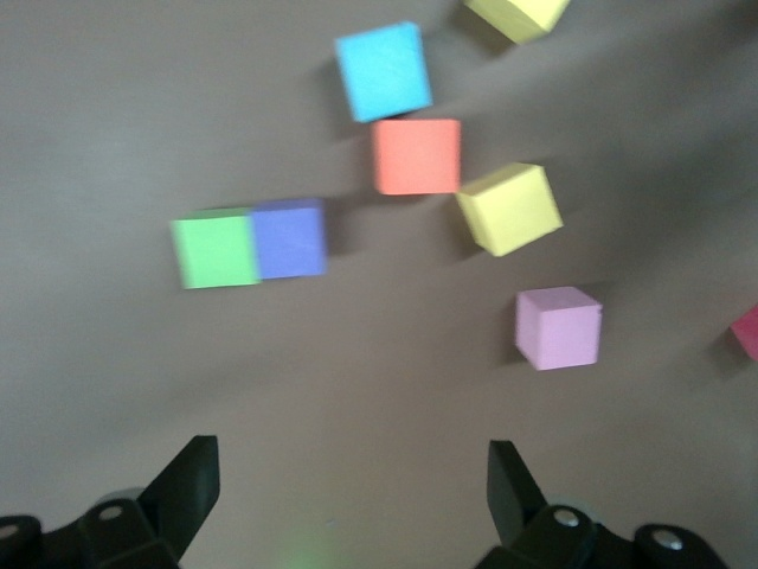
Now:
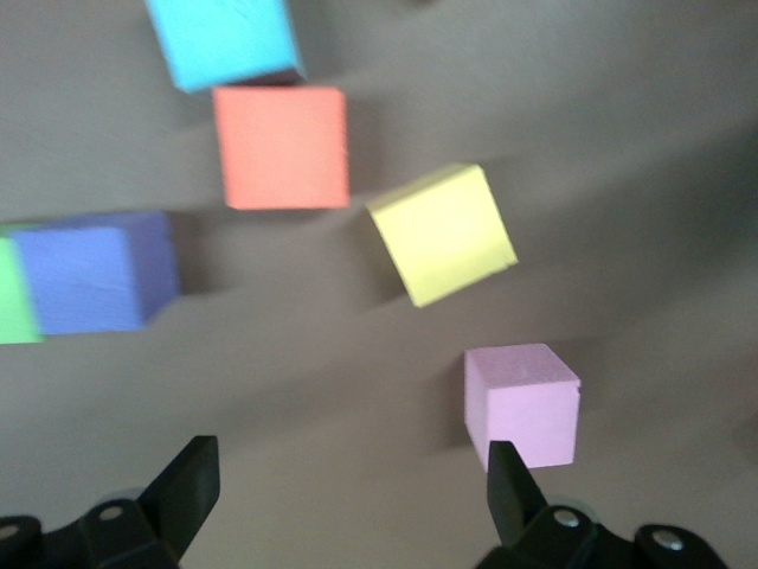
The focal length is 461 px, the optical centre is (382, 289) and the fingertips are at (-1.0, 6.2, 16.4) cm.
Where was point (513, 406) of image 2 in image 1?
[557, 323]
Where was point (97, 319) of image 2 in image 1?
[295, 268]
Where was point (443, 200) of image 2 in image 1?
[517, 188]
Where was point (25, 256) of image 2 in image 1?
[255, 227]
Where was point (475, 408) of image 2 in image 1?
[527, 330]
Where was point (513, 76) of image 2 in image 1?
[555, 103]
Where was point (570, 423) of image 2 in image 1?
[593, 336]
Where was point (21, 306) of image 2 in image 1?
[248, 260]
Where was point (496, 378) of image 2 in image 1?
[545, 305]
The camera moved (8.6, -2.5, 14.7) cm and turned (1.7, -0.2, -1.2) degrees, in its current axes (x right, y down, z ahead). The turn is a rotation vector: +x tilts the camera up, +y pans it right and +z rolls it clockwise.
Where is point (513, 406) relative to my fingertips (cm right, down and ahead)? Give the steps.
In image 1: (557, 323)
Lens distortion: small
Without the rotation = (557, 323) rotated by (-1.7, 0.2, 1.2) degrees = (558, 341)
Disparity in y = 341 - 406 = -65 px
Pixels from centre = 341 - 289 = 52 px
Depth = (focal length · move down - pixels from centre · move ahead) / disparity = (461 · (-2.5) - 52 · 14.7) / (-65) = (-1152.5 - 764.4) / (-65) = -1916.9 / (-65) = 29.5 cm
Right of the camera = (x - centre x) · depth / focal length = (513 - 382) · 29.5 / 461 = 8.4 cm
Down from the camera = (y - centre y) · depth / focal length = (406 - 289) · 29.5 / 461 = 7.5 cm
From the fingertips = (right, down, depth) - fingertips = (8.4, 7.5, 29.5) - (-1.0, 6.2, 16.4) = (9.4, 1.3, 13.1) cm
Between the fingers? no
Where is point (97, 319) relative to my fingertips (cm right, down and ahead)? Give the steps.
In image 1: (295, 268)
Lens distortion: small
Without the rotation = (295, 268) rotated by (-1.7, 0.2, 1.2) degrees = (297, 280)
Disparity in x = 297 - 97 = 200 px
Pixels from centre = 297 - 382 = -85 px
Depth = (focal length · move right - pixels from centre · move ahead) / disparity = (461 · 8.6 - (-85) · 14.7) / 200 = (3964.6 - (-1249.5)) / 200 = 5214.1 / 200 = 26.1 cm
Right of the camera ≈ -16.3 cm
Down from the camera ≈ 1.7 cm
From the fingertips = (right, down, depth) - fingertips = (-16.3, 1.7, 26.1) - (-1.0, 6.2, 16.4) = (-15.3, -4.5, 9.7) cm
Between the fingers? no
